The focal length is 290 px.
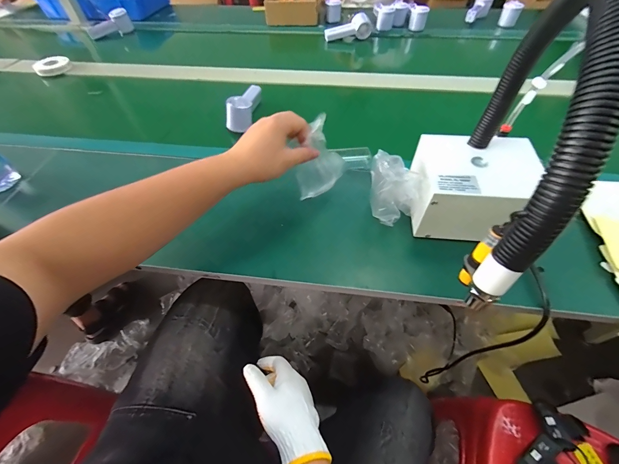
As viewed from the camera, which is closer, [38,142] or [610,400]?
[38,142]

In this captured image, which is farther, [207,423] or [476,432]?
[476,432]

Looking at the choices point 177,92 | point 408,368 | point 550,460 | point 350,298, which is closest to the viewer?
point 550,460

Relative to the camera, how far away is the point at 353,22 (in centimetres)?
92.7

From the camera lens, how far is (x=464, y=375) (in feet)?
3.12

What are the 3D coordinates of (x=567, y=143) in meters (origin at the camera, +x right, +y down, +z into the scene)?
(0.165, -0.057, 0.184)

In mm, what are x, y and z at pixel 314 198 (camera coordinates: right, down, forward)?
(8, -60, 516)

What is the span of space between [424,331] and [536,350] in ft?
1.30

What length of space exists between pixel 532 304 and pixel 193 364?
50.3cm

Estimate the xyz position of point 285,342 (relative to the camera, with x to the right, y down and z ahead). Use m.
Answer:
(-0.087, 0.399, 1.034)

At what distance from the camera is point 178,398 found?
1.383 ft

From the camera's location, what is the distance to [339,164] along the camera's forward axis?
495 mm

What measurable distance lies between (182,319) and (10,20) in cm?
153.3

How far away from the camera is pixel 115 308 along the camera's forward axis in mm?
1101

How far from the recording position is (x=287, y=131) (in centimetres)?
40.0

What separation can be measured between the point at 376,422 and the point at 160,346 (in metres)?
0.37

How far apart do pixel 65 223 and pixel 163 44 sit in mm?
1266

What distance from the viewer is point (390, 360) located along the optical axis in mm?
992

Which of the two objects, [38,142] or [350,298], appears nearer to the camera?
[38,142]

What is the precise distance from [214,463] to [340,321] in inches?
28.27

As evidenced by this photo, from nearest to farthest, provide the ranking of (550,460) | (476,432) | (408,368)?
(550,460) → (476,432) → (408,368)

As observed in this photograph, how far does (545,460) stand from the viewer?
0.48 m

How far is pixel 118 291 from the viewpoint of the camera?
1.14 meters
